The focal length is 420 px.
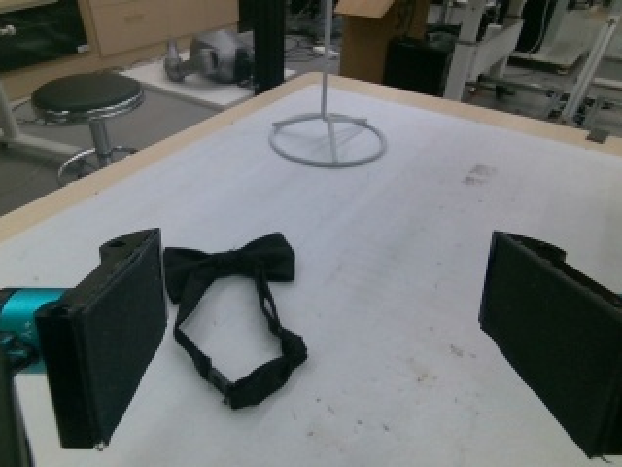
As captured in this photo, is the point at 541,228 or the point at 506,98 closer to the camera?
the point at 541,228

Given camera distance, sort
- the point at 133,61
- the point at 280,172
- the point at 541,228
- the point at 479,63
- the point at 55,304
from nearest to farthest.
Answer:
the point at 55,304, the point at 541,228, the point at 280,172, the point at 479,63, the point at 133,61

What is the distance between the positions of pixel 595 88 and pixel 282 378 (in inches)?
120.74

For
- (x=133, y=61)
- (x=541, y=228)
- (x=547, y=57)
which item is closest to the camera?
(x=541, y=228)

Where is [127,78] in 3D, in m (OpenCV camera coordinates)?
(-0.585, -0.492, 1.301)

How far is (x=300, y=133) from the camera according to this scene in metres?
0.517

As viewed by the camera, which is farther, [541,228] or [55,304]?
[541,228]

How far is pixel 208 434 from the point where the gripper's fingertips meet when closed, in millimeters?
156

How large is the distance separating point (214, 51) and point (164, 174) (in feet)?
7.070

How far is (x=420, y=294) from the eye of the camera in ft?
1.021

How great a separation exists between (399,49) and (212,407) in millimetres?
2227

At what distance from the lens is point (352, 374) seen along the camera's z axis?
0.836 ft

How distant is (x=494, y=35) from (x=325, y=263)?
2.325m

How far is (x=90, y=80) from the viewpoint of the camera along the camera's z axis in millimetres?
1272

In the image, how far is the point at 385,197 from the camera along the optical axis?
41.3 cm

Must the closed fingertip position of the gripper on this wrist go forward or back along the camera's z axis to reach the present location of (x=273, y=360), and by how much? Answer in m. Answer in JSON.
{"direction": "forward", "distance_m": 0.131}

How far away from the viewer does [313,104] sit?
0.596 metres

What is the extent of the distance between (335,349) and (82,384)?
0.715 feet

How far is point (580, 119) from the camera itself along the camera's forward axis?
82.07 inches

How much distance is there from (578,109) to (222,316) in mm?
2347

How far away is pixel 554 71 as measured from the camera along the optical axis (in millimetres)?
2859

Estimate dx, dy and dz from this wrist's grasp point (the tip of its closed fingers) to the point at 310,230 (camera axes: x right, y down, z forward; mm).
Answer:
(-3, -10, 250)

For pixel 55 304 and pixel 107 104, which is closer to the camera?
pixel 55 304

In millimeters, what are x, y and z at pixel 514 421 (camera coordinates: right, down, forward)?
(111, 103, 238)

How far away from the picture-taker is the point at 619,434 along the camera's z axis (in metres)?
0.069

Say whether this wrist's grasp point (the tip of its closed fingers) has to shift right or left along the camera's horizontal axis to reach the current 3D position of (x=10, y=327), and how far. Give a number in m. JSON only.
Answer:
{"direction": "left", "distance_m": 0.052}

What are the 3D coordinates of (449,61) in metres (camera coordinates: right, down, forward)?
(0.664, -0.828, 2.071)
